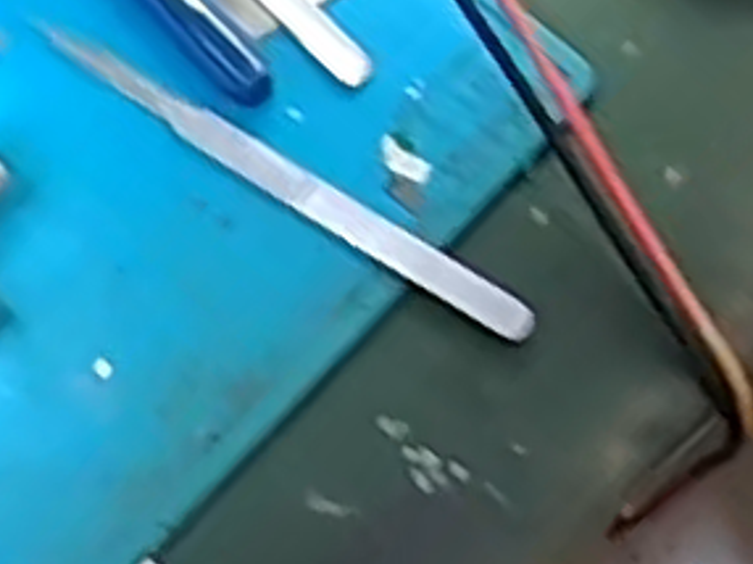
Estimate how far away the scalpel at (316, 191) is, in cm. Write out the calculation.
Endpoints: (40, 30), (533, 332)
Actual size ≈ 13.7 cm
Size in the image = √((533 - 40)² + (332 - 30)²) = 578 px
Focal length ≈ 1590 px
Distance from the camera = focal length × actual size / size in the image = 1590 × 13.7 / 578 = 37.7 cm
